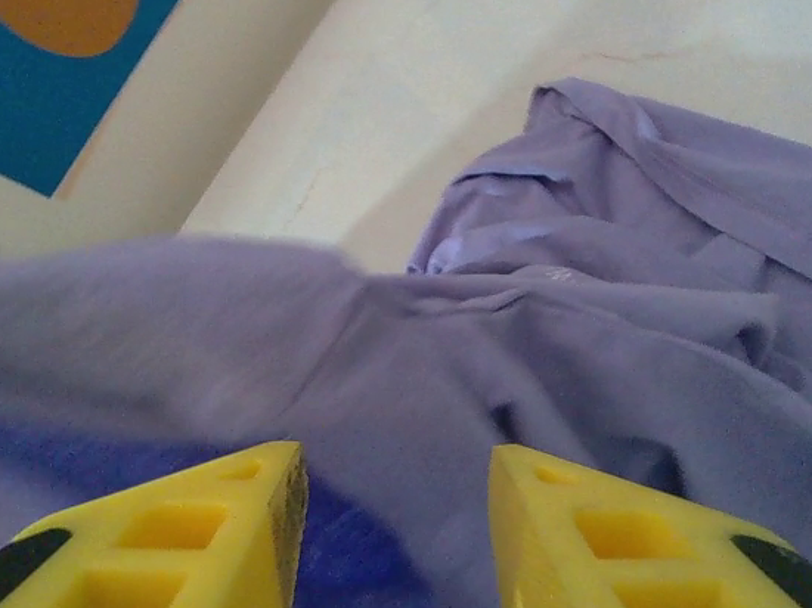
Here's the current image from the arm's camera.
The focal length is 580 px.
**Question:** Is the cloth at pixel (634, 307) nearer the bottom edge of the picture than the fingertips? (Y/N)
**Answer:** N.

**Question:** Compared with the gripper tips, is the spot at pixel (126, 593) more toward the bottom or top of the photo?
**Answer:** Bottom.

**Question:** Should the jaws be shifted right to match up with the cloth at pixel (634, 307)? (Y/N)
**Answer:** Y.

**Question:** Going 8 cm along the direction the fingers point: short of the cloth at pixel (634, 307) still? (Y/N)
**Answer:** Y.

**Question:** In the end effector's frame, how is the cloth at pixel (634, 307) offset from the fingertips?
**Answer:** Right: 9.0 cm; down: 4.1 cm; forward: 12.0 cm.

